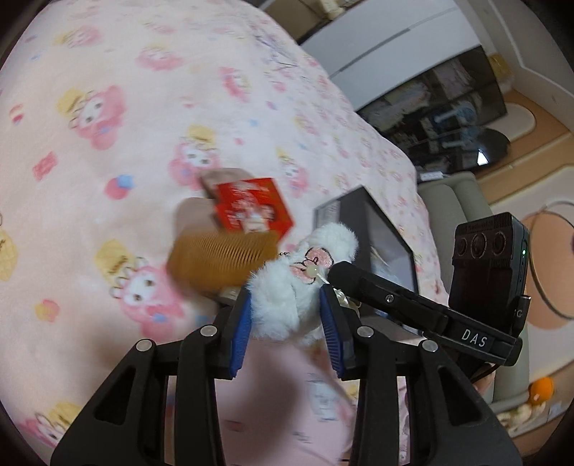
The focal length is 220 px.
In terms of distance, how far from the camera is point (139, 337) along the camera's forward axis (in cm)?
14.5

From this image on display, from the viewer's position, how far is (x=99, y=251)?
0.14 metres

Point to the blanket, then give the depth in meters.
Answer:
(107, 143), 0.163 meters

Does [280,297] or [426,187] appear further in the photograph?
[426,187]

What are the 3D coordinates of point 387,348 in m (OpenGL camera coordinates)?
(0.037, -0.041, -0.065)

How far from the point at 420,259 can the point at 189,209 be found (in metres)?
0.86

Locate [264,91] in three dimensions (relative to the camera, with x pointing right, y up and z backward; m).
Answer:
(-0.047, 0.326, -0.426)

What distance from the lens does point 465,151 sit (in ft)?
5.21

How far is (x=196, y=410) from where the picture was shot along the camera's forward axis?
42 millimetres

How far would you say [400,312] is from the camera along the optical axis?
104 millimetres

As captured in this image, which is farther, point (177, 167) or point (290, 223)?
point (290, 223)

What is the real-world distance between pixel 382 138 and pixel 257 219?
4.095 feet

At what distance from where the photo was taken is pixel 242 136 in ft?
1.06

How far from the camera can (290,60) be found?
2.225 feet

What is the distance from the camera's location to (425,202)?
4.254 ft

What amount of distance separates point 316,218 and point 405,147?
2.04 meters

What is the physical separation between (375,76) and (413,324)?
2.01 meters

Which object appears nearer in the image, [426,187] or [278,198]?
[278,198]
